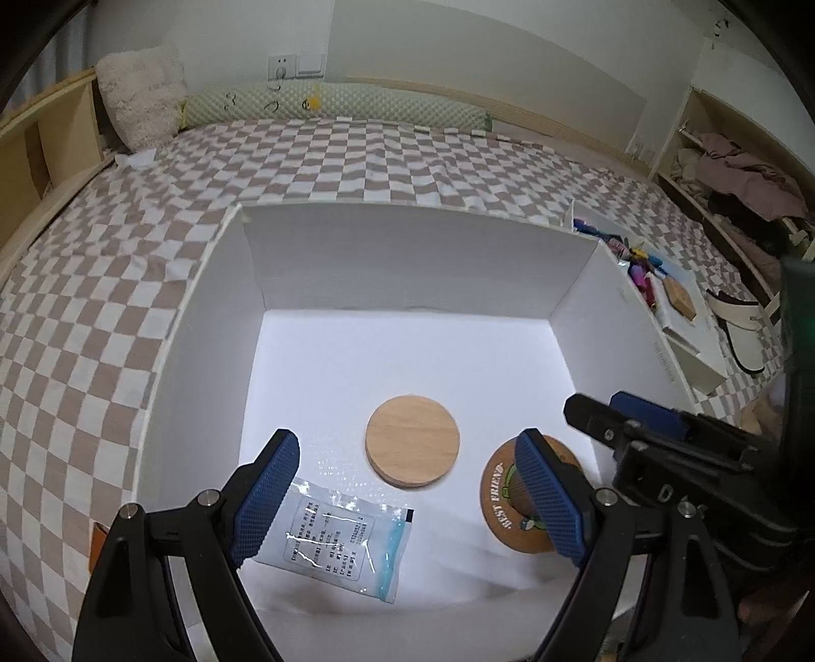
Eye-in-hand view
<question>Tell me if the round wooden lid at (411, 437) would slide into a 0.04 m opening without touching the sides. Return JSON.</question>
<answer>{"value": false}</answer>
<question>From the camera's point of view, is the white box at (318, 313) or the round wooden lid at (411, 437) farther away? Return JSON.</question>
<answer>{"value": "white box"}</answer>
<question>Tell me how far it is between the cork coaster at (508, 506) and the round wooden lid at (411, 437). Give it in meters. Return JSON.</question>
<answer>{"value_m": 0.089}</answer>
